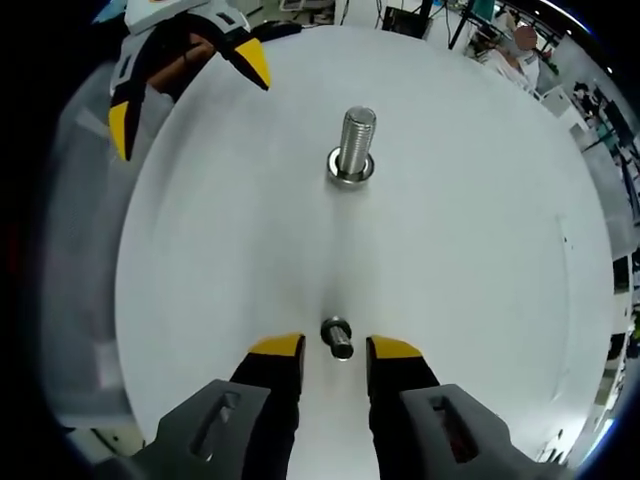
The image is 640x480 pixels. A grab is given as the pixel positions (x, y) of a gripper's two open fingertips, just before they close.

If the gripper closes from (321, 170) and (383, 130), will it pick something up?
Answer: Yes

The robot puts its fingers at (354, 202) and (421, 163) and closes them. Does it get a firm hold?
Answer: No

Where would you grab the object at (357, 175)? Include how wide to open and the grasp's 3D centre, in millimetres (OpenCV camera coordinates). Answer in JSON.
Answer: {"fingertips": [[323, 143], [383, 155]], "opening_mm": 41, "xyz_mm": [18, -64, 131]}

